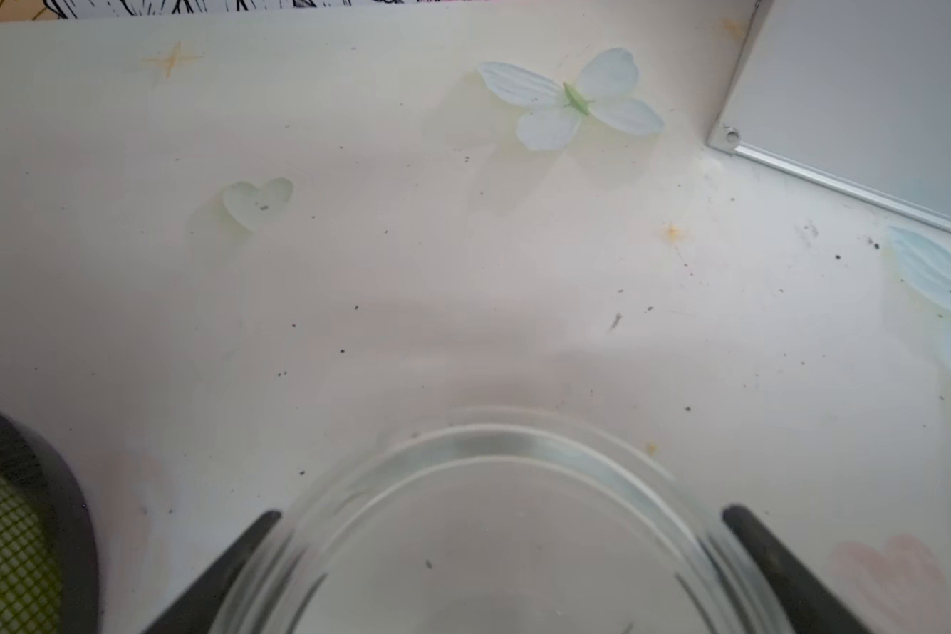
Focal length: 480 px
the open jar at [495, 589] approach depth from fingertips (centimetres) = 3.0
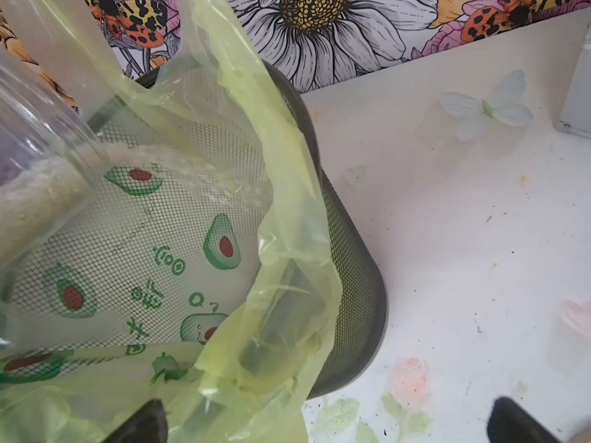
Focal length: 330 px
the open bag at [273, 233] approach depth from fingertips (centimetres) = 6.4
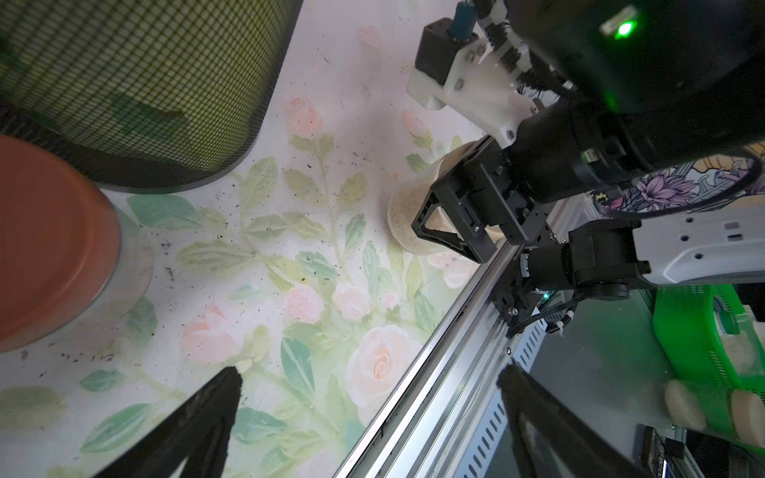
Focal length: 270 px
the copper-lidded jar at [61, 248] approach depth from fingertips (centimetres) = 3.5
